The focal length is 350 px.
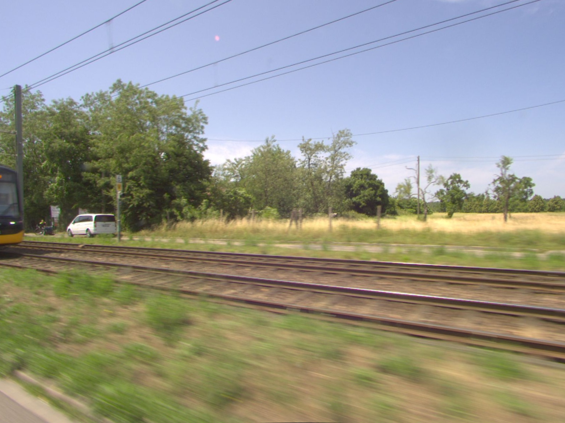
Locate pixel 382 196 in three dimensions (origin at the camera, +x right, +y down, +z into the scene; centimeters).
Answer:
(2012, -293, 6855)

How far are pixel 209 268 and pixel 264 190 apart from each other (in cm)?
3224

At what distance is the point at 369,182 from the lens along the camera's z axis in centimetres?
6832

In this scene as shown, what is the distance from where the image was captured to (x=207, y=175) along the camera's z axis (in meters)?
35.9

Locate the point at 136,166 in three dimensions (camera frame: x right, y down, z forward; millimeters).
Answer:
(-12256, -3596, 29966)

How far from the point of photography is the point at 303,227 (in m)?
21.6

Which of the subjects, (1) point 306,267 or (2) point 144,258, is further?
(2) point 144,258

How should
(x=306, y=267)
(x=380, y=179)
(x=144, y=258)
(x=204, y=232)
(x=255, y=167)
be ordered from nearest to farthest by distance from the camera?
(x=306, y=267) → (x=144, y=258) → (x=204, y=232) → (x=255, y=167) → (x=380, y=179)

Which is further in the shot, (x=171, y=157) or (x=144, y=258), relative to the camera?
(x=171, y=157)

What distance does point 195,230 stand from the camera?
26.4 m

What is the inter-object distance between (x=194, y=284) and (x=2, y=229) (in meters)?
11.1

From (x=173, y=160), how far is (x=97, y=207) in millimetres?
11766

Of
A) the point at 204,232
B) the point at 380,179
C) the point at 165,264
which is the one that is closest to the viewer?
the point at 165,264

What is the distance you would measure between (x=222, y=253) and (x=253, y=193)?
94.2 feet

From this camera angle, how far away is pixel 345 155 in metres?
53.8

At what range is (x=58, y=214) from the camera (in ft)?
136

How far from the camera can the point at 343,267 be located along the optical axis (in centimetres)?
971

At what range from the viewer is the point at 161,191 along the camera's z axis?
111ft

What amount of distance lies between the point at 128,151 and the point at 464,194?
44.7m

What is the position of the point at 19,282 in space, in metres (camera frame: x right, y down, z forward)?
(-4.90, 1.28, 6.73)

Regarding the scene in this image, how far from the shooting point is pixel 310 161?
182 feet

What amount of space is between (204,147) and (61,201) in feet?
56.0

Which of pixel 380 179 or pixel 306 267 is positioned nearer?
pixel 306 267
